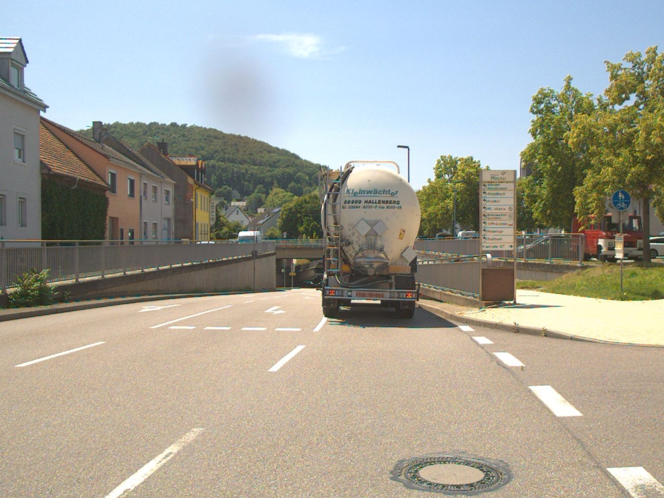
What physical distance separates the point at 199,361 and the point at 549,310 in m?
10.3

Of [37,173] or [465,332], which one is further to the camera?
[37,173]

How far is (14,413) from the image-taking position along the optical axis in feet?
21.8

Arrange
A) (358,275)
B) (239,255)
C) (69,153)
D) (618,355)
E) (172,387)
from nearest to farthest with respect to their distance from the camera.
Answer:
(172,387) → (618,355) → (358,275) → (69,153) → (239,255)

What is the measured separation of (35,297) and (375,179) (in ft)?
32.4

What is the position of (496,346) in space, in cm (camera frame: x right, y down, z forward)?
(277, 156, 1184)

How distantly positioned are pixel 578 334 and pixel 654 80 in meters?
20.1

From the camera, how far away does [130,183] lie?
5383cm

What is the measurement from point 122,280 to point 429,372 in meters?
20.9

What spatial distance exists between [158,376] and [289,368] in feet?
5.46

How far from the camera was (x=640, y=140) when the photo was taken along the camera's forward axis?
27.4 metres

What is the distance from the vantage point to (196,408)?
687 centimetres

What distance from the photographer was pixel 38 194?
3550cm

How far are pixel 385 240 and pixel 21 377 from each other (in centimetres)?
979

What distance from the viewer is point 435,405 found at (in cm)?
691

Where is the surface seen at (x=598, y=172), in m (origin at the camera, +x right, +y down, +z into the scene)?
(11.35, -3.11, 29.72)

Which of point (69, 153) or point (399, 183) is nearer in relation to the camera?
point (399, 183)

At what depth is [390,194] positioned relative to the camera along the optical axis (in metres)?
17.1

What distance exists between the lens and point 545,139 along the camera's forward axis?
3718cm

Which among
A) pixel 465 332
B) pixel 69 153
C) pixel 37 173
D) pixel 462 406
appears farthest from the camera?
pixel 69 153

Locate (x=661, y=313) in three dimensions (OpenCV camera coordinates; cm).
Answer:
(744, 138, 1570)

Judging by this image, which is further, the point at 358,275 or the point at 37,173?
the point at 37,173

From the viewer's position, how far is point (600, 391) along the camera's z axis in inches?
293
